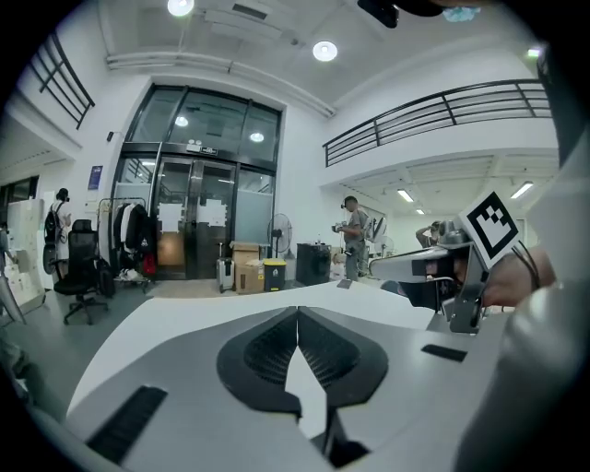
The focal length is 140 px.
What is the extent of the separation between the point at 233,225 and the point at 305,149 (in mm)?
2622

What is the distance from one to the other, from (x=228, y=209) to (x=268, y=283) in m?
1.719

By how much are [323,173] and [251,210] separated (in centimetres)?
211.4

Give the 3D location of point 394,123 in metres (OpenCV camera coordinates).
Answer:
(1.973, -2.250, 1.909)

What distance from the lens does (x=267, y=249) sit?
3391mm

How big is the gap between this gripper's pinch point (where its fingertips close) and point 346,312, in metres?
0.518

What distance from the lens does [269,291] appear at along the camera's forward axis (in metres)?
2.374

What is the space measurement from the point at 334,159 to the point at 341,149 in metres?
0.309

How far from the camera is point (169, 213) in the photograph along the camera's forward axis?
2126mm

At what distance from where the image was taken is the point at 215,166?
8.238ft

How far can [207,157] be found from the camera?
2.375 meters

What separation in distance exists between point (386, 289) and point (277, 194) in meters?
2.787

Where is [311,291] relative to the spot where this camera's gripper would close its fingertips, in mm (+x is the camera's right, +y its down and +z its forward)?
(87, 237, 606)

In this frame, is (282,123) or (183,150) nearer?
(183,150)

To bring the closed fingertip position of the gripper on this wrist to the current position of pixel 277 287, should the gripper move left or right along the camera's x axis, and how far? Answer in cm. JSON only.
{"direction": "left", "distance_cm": 30.0}

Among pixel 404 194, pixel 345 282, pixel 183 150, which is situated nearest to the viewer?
pixel 345 282

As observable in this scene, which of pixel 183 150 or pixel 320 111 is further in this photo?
pixel 320 111

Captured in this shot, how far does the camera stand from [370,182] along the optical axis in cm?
333.8

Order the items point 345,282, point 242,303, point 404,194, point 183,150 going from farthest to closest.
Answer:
point 404,194, point 183,150, point 345,282, point 242,303

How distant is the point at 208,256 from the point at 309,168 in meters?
3.153

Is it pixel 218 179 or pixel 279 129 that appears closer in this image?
pixel 218 179

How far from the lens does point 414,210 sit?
4.452 m

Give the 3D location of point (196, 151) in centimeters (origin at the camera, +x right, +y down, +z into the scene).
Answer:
(-194.2, -173.6, 221.5)

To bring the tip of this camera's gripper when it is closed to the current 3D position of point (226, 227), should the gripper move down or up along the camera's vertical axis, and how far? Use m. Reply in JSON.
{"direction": "up", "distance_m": 0.270}

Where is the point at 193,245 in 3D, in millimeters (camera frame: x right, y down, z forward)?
(-1979, 159, 2414)

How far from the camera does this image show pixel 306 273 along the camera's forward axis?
2803 mm

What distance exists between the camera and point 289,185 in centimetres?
313.4
